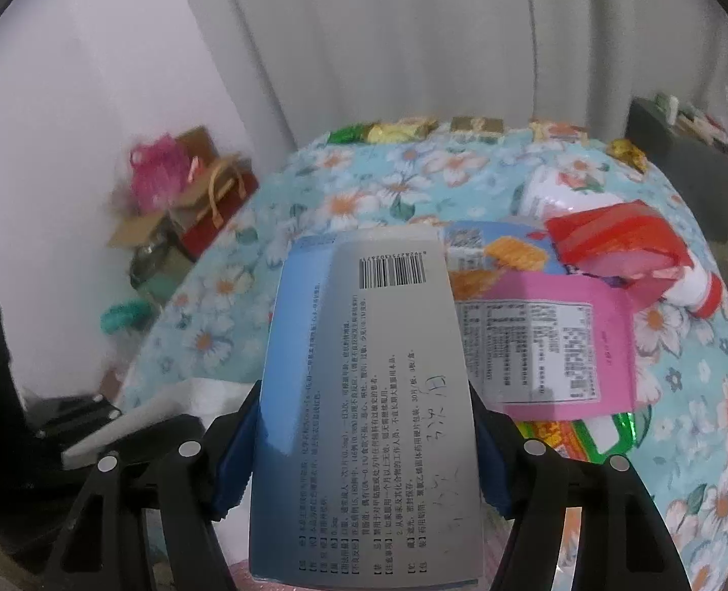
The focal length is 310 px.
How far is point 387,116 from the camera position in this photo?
37.57 inches

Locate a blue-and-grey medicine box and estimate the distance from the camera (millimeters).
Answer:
[357, 356], 99 millimeters

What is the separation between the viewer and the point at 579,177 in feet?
0.775

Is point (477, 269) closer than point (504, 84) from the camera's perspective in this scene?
Yes

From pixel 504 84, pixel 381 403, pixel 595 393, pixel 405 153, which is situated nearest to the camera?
pixel 381 403

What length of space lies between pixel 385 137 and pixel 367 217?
0.159m

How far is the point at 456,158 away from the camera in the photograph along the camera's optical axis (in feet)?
0.995

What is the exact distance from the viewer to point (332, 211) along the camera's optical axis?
0.297 meters

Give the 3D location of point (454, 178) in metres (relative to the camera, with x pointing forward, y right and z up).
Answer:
(0.282, 0.087, 0.115)

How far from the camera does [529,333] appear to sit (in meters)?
0.139

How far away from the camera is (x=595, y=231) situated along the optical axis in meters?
0.140

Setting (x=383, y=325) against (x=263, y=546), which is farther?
(x=383, y=325)

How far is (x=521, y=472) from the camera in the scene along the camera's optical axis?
0.061 metres

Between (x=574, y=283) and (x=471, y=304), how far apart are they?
0.063 metres

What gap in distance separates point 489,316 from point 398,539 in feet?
0.373

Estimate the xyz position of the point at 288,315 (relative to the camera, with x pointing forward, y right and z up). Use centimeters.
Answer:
(11.3, -2.8, -0.7)

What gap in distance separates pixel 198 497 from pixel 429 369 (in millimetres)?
74

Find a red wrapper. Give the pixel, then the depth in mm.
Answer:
(616, 239), 129 mm

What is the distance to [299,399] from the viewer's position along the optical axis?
0.091m

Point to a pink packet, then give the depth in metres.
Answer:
(550,341), 0.136 metres

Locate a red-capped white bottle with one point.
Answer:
(697, 290)
